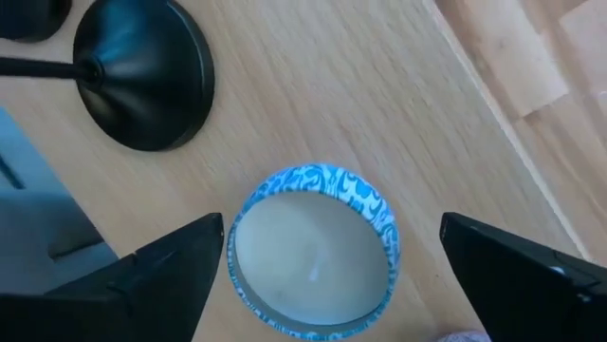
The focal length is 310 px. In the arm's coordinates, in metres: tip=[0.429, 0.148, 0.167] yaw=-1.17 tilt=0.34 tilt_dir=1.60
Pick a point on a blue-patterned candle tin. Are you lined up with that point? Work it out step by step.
Blue-patterned candle tin: at (325, 180)
Where the gripper would land: (338, 223)
Error right in the picture ~ -0.002 m
Error up in the picture ~ 0.019 m
Picture right, in the arm's axes = (cos(yaw), sin(yaw)) = (cos(-1.17), sin(-1.17)) = (0.390, -0.921)
Picture up, in the arm's axes = (-sin(yaw), cos(yaw)) = (0.921, 0.390)
Move = error right * picture right + error up * picture up = -0.002 * (0.390, -0.921) + 0.019 * (0.921, 0.390) = (0.017, 0.009) m
Target = tip + move = (0.429, 0.148) + (0.017, 0.009) = (0.446, 0.157) m
Length of the move = sqrt(0.017**2 + 0.009**2) = 0.019 m
Lined up (within 0.02 m)? 0.019 < 0.02, so yes
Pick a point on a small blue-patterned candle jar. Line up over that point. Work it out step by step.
Small blue-patterned candle jar: at (315, 242)
Where the gripper would land: (338, 223)
Error right in the picture ~ -0.006 m
Error up in the picture ~ -0.004 m
Picture right, in the arm's axes = (cos(yaw), sin(yaw)) = (cos(-1.17), sin(-1.17)) = (0.390, -0.921)
Picture up, in the arm's axes = (-sin(yaw), cos(yaw)) = (0.921, 0.390)
Move = error right * picture right + error up * picture up = -0.006 * (0.390, -0.921) + (-0.004) * (0.921, 0.390) = (-0.006, 0.004) m
Target = tip + move = (0.429, 0.148) + (-0.006, 0.004) = (0.423, 0.152) m
Length of the move = sqrt((-0.006)**2 + 0.004**2) = 0.007 m
Lined up before moving (within 0.02 m)? 0.007 < 0.02, so yes
